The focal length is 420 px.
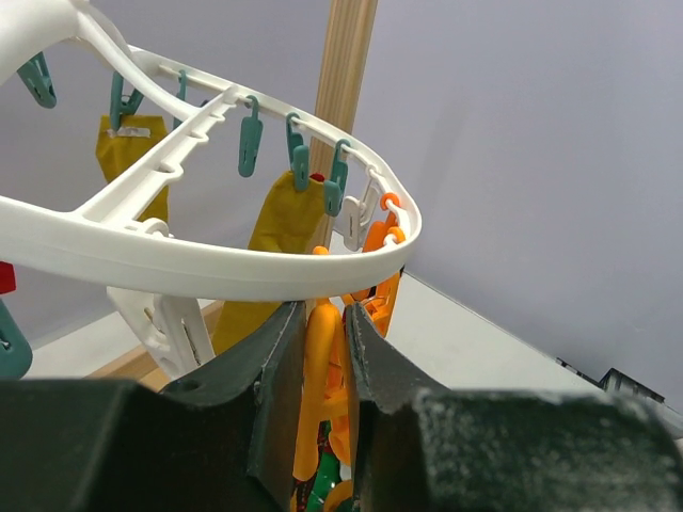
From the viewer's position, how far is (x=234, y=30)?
632 millimetres

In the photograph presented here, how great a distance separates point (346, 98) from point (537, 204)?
47.0 cm

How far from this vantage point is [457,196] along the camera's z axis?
33.19 inches

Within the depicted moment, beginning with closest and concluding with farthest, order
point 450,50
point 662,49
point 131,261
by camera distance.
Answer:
point 131,261 < point 662,49 < point 450,50

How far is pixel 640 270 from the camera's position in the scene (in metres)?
0.70

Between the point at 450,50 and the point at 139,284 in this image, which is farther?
the point at 450,50

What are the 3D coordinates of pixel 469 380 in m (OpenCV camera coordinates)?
(0.221, 0.203, 0.713)

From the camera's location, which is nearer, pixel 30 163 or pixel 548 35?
pixel 30 163

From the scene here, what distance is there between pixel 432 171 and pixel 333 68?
0.45 metres

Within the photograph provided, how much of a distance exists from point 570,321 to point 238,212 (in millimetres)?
688

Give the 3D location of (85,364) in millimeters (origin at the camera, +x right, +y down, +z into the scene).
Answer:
(-364, 148, 597)

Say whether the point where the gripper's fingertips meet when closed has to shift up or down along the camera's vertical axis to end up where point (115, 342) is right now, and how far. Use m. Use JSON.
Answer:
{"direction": "down", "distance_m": 0.108}

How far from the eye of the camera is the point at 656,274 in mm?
687

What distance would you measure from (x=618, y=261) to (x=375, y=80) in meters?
0.57

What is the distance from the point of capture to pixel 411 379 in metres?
0.08

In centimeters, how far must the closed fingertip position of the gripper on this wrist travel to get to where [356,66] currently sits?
36.5

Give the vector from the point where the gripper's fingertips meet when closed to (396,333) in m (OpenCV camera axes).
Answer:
(0.110, 0.116, 0.621)

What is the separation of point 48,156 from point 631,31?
808mm

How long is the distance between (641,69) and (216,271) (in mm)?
732

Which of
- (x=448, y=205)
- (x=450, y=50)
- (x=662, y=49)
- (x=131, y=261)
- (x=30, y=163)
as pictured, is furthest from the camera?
(x=448, y=205)

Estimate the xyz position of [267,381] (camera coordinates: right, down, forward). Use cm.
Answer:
(-1.4, 2.3, 8.1)

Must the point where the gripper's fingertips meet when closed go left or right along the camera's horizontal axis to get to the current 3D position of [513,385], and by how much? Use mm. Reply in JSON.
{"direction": "right", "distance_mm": 307}

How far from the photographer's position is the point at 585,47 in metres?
0.63

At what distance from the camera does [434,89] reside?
0.79 metres

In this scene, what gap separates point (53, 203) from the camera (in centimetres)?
54.7

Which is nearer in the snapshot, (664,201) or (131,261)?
(131,261)

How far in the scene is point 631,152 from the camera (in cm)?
64.4
